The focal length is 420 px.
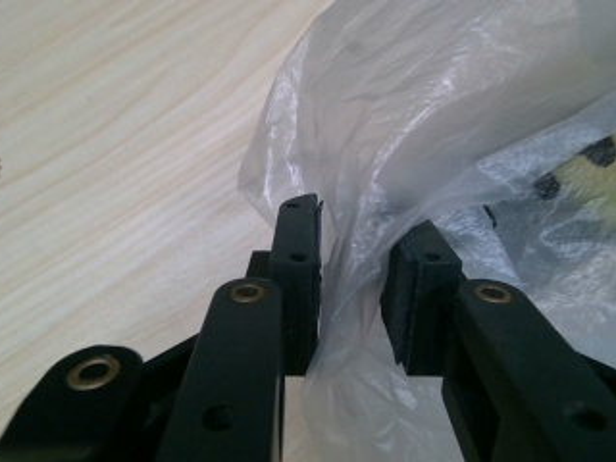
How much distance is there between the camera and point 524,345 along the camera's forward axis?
6.0cm

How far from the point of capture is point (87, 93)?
0.739 ft

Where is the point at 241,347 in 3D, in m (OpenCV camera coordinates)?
(-0.010, 0.017, 0.062)

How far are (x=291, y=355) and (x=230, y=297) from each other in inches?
0.75

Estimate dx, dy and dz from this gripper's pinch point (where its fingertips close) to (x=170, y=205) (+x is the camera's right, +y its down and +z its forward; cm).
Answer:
(-7.9, -1.5, 9.2)

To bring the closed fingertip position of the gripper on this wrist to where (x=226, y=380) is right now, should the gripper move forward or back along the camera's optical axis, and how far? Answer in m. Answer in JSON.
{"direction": "back", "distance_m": 0.055}

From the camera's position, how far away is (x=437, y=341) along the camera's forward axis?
8.2cm

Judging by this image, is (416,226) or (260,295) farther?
(416,226)

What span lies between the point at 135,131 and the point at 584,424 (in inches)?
8.66

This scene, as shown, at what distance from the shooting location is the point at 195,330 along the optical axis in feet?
0.604

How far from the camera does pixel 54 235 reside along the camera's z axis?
20.2 centimetres

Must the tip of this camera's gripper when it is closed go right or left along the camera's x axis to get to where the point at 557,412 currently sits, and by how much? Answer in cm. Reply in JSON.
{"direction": "right", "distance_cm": 1.7}

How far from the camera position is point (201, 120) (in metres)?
0.216

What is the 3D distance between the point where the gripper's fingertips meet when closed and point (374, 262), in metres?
0.016

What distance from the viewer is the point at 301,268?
0.081 m

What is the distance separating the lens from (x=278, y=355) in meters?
0.061

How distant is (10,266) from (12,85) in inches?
4.06

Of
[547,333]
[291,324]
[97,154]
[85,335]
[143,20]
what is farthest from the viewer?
[143,20]

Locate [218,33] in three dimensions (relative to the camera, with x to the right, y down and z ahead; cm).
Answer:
(-4.9, -10.9, 23.1)

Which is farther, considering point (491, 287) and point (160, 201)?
point (160, 201)

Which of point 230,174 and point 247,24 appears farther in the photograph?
point 247,24

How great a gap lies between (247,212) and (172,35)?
11.5 cm

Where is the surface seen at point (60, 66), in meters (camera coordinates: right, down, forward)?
(-0.136, -0.091, 0.232)

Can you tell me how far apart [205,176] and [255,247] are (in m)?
0.045

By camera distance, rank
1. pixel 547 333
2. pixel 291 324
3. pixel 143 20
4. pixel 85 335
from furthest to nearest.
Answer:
pixel 143 20
pixel 85 335
pixel 291 324
pixel 547 333

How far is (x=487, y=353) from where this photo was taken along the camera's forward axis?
0.060 meters

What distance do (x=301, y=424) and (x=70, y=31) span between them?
24.3cm
